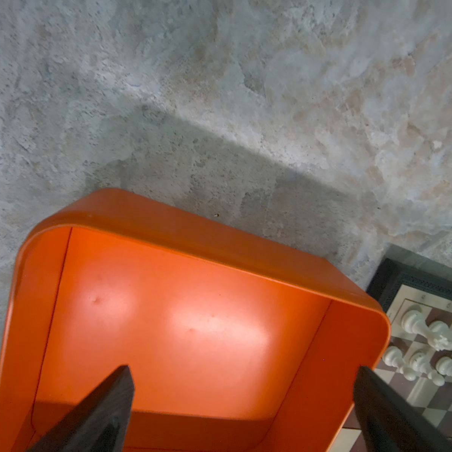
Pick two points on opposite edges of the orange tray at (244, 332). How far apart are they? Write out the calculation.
Real size ~ 18.0 cm
Edge pixels: (6, 320), (387, 320)
Apparent size = 387 - 6 = 381 px
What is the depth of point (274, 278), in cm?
11.6
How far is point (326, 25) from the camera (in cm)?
14.4
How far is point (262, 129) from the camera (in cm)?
15.4
